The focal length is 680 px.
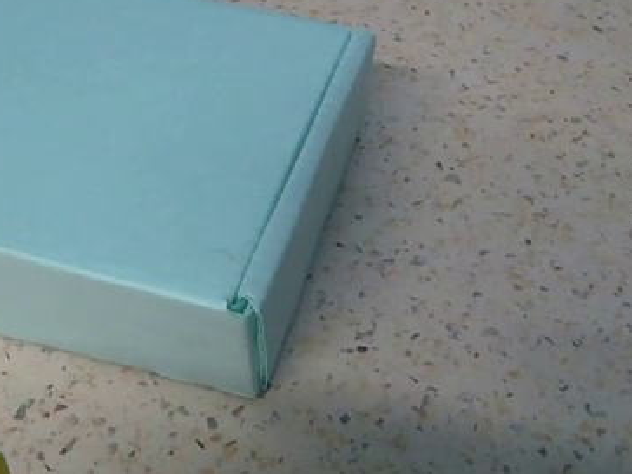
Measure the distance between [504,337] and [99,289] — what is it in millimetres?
106

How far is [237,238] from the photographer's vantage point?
0.153 meters

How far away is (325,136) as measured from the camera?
0.174 metres

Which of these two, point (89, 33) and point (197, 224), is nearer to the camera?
point (197, 224)

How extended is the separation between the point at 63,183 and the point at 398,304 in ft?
0.307

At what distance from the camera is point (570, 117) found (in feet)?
0.782

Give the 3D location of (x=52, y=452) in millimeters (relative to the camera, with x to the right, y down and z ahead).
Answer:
(-64, 52, 166)

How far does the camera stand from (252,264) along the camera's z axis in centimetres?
14.9

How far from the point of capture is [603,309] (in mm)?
191

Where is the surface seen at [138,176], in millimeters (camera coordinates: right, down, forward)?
(-43, -15, 165)

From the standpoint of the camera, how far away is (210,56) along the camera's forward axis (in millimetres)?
191

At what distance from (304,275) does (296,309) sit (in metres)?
0.010

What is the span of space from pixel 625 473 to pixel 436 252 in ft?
0.253

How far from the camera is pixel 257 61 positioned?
19.0 centimetres

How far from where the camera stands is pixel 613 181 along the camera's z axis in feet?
0.722

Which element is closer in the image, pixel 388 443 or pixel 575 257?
pixel 388 443

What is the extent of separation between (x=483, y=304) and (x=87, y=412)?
109 mm

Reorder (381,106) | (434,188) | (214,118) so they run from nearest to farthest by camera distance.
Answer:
(214,118), (434,188), (381,106)

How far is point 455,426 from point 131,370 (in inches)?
3.34

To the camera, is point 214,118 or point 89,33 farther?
point 89,33

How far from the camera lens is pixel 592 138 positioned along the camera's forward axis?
0.763 ft

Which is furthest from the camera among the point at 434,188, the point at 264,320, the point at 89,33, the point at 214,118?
the point at 434,188

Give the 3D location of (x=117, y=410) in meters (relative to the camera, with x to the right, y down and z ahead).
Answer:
(-0.050, 0.044, 0.173)
